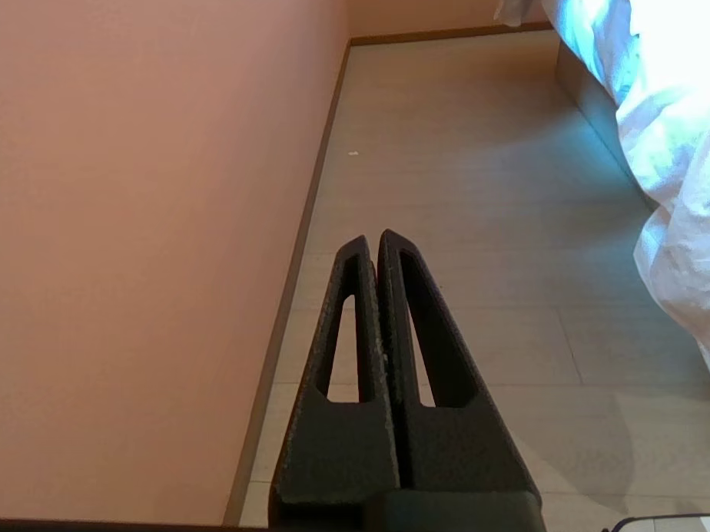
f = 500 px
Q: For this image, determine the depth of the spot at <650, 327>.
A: I'd say 95.5 centimeters.
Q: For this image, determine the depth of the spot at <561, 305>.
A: I'd say 102.0 centimeters.
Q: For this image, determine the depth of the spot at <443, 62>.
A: I'd say 218.5 centimeters.
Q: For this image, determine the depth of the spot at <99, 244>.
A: I'd say 43.4 centimeters.
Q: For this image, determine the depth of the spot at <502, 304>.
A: I'd say 103.9 centimeters.
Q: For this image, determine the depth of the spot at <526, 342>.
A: I'd say 95.4 centimeters.
